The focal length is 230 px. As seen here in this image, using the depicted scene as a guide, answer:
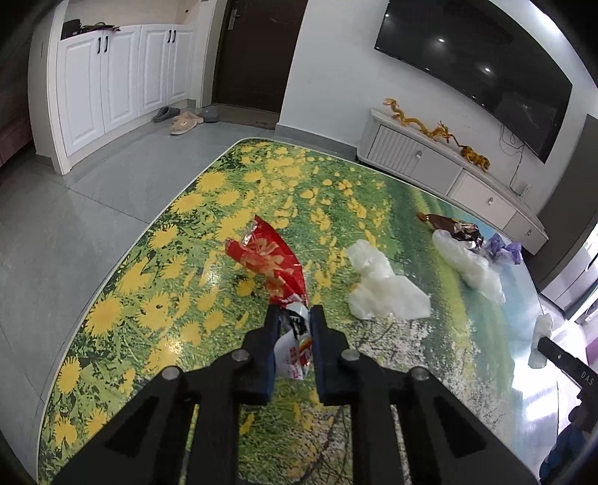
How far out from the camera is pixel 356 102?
1.248m

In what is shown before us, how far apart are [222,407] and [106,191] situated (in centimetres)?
126.8

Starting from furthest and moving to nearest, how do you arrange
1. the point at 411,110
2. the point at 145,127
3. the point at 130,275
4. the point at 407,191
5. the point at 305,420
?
the point at 145,127 → the point at 411,110 → the point at 407,191 → the point at 130,275 → the point at 305,420

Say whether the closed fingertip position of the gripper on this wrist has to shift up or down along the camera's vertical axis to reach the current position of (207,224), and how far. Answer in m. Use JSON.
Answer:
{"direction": "up", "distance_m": 0.059}

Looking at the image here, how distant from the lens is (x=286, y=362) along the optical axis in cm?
10.1

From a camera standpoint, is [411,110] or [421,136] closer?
[421,136]

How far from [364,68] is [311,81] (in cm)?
37.0

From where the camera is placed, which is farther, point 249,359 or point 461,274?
point 461,274

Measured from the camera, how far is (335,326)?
0.152 m

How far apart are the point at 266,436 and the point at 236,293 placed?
0.317 ft

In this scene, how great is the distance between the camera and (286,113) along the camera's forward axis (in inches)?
57.08

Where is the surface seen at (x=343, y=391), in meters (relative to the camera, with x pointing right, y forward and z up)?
(0.015, 0.061, -0.044)

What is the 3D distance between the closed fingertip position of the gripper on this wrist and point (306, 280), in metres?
0.045

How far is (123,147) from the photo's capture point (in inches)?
44.98

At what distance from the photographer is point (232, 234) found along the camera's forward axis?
189 millimetres

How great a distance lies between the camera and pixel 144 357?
4.21 inches

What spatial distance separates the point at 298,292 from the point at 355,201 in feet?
0.578

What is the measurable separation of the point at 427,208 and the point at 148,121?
7.143 feet

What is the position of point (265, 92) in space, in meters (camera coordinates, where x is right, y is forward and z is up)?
(-0.292, 1.843, 1.560)

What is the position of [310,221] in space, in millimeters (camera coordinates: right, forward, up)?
(14, 220, 29)

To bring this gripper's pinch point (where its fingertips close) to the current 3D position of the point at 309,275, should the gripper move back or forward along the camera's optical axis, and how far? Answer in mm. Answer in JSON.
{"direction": "forward", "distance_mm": 46}

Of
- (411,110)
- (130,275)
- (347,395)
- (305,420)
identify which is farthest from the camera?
(411,110)

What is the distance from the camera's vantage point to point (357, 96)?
3.997 ft

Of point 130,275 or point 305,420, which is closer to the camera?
point 305,420

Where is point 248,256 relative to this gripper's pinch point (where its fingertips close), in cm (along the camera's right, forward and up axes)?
(-2.7, 0.3, 3.2)

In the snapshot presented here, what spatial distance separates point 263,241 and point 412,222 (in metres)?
0.208

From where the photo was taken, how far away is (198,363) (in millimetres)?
116
